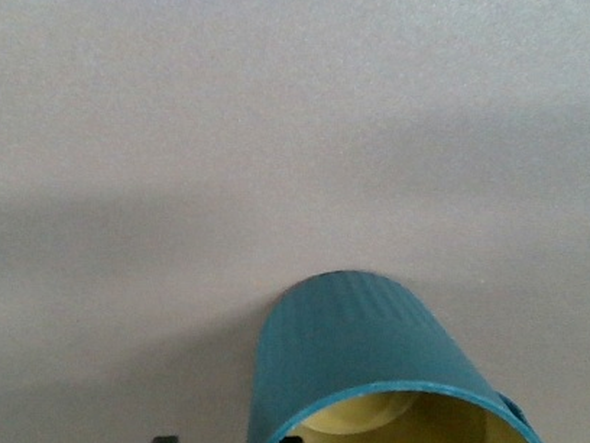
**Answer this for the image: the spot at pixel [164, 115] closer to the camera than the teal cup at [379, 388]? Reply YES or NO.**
NO

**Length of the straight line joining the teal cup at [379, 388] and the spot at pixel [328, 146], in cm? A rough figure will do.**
about 10 cm

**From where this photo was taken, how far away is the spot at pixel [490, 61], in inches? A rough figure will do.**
about 8 in

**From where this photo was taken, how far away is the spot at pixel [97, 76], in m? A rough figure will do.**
about 0.20 m

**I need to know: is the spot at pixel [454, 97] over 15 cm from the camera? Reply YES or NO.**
YES

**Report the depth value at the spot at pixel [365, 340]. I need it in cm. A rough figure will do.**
about 16 cm

